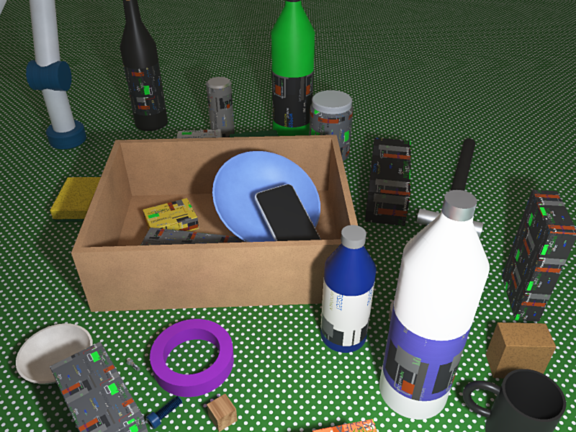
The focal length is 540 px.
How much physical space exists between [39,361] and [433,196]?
730mm

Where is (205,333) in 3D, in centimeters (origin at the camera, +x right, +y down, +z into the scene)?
(-11.6, 16.5, 75.7)

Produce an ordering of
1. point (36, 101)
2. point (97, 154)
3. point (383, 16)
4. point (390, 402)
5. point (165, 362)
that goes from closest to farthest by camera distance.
point (390, 402), point (165, 362), point (97, 154), point (36, 101), point (383, 16)

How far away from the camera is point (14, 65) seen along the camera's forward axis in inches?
59.86

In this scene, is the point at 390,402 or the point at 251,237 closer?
the point at 390,402

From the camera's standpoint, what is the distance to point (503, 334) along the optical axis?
0.691 metres

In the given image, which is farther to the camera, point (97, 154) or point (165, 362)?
point (97, 154)

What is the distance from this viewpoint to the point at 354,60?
1.556m

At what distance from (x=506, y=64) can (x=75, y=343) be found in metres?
1.351

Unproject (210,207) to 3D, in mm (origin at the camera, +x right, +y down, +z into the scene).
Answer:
(-145, -15, 1005)

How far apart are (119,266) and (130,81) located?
556mm

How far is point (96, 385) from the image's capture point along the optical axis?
619mm

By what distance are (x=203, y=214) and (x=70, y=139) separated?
389mm

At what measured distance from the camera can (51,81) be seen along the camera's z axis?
107.7 cm

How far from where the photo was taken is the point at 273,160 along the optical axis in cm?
92.5

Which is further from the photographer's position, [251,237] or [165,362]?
[251,237]

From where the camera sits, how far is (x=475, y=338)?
0.771 m

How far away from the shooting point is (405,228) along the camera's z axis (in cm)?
96.3

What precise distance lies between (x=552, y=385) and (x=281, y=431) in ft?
1.058

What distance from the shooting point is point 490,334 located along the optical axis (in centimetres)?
77.7

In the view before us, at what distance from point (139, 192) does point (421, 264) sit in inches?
25.70

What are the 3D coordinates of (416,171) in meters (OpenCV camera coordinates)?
(0.264, -0.091, 1.106)

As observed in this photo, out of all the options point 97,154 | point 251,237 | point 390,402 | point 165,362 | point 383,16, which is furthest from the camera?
point 383,16
